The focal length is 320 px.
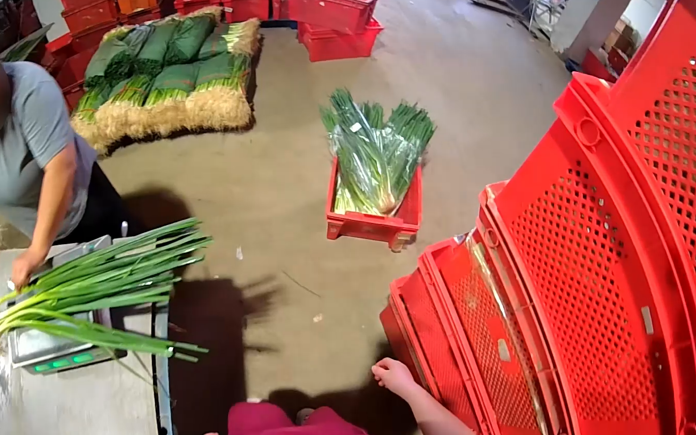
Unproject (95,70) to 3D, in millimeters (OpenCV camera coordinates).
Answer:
(-1676, -1051, 1472)

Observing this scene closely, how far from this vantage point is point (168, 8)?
2.172 meters

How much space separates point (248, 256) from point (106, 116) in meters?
1.252

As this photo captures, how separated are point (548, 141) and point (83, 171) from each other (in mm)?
1110

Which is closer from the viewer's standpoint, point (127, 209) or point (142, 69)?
point (127, 209)

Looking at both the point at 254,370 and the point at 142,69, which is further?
the point at 142,69

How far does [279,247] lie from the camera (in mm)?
1589

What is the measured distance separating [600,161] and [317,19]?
2.338 meters

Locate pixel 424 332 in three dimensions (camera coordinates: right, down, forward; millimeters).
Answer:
(254, 370, 971)

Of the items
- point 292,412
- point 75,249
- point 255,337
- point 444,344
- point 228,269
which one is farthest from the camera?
point 228,269

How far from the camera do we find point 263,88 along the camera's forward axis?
215.4 cm

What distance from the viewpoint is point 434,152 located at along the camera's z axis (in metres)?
2.294

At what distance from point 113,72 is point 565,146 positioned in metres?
2.301

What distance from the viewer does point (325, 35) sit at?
218.6 centimetres

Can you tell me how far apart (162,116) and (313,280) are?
1.280 m

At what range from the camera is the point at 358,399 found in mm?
1253

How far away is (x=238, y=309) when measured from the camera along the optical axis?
1.352m

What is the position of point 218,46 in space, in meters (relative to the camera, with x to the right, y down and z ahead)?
(-0.889, -1.228, 1.880)

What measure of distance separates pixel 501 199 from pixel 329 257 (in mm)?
1133

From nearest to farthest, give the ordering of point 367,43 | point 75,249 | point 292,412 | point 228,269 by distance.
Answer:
point 75,249, point 292,412, point 228,269, point 367,43

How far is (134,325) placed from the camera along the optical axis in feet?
1.910

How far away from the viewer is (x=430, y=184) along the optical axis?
203.9 centimetres
